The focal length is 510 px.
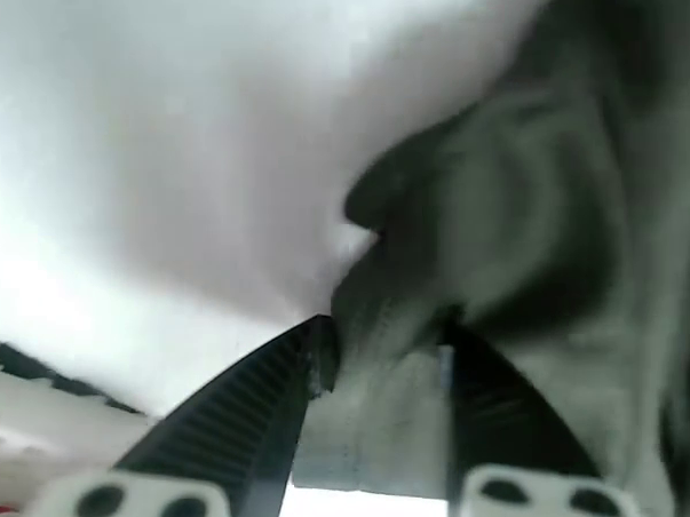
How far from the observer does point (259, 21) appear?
81 mm

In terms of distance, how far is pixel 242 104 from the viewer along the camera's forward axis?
8.9cm

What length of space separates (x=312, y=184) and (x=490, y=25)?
0.039 m

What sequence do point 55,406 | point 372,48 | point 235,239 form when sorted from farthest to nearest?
point 55,406 → point 235,239 → point 372,48

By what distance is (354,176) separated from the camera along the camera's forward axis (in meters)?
0.092

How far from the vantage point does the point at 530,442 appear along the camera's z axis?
86mm

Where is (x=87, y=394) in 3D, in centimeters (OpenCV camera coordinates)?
(-6.8, 3.6, 14.0)

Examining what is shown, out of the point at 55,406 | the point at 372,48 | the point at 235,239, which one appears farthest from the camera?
the point at 55,406

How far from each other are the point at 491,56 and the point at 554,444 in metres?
0.064

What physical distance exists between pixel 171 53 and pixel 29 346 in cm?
8.9

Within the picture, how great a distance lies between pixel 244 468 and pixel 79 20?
7.7cm

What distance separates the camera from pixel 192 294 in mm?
114

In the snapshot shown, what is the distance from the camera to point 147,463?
84mm

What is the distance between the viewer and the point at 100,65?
0.294 feet

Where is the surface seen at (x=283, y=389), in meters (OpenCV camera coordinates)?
(-0.012, 0.026, 0.101)

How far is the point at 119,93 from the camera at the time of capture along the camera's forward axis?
9.2 cm

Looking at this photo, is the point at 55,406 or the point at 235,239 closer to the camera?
the point at 235,239

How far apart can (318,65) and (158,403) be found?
98 mm

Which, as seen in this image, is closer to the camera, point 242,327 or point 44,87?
point 44,87

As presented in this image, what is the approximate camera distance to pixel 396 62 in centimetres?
8.0

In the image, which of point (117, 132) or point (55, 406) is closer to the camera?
point (117, 132)

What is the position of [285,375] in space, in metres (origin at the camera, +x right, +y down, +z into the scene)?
(-0.012, 0.024, 0.105)
